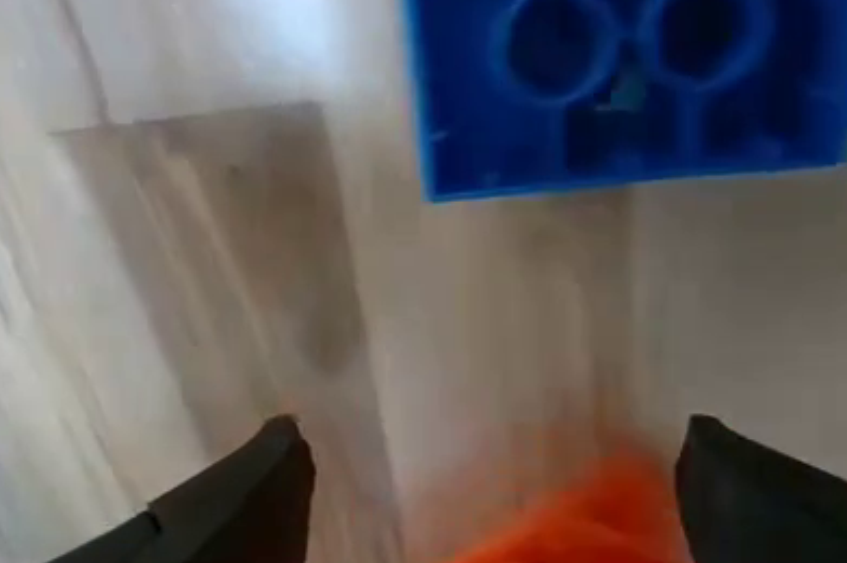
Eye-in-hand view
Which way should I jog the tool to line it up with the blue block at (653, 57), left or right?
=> right
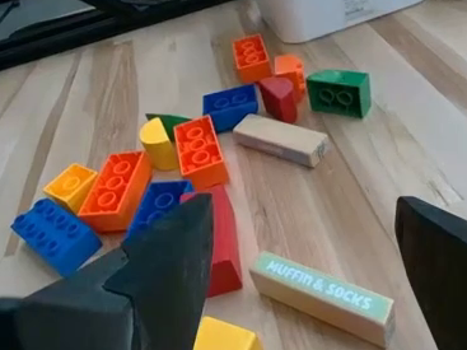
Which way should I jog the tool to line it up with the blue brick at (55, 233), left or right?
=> left
